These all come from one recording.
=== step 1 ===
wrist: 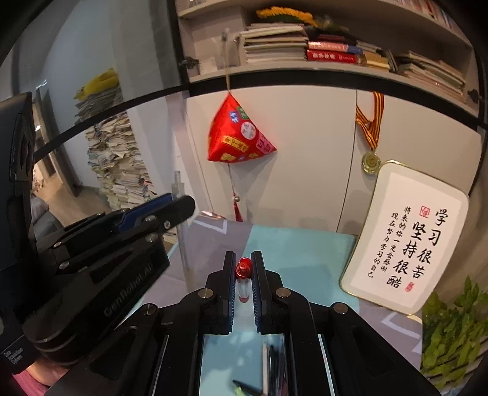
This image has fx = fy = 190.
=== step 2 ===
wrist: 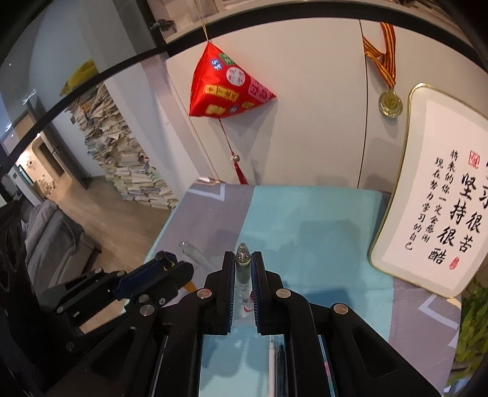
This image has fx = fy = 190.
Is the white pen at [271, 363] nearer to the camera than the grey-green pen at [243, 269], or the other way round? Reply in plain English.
It looks like the grey-green pen is nearer.
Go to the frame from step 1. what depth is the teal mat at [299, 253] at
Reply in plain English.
Looks like 37.9 centimetres.
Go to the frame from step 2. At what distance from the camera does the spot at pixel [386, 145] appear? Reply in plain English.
Looks like 37.0 centimetres.
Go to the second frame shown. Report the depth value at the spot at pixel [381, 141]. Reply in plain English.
Estimated at 37.1 centimetres.
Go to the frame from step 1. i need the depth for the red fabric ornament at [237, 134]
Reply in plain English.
It's about 43.4 centimetres away.
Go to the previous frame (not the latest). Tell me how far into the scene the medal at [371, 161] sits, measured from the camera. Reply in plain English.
Somewhere near 42.3 centimetres.
